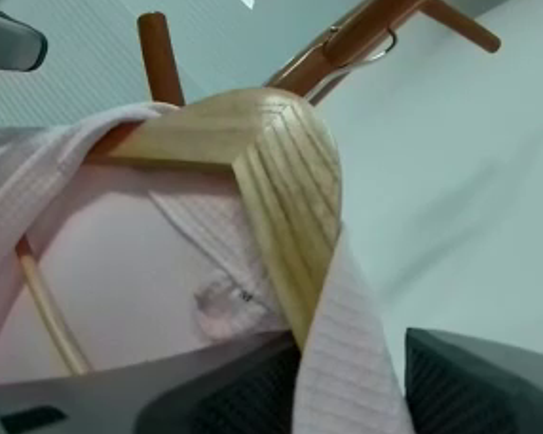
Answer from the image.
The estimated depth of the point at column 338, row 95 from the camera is 0.99 m.
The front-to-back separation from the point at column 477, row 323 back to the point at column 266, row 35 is 0.75 m.
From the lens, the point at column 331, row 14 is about 0.94 m away.
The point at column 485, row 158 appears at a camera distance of 0.33 m.
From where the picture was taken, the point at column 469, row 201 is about 0.31 m away.
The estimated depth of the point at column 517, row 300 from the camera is 0.19 m.
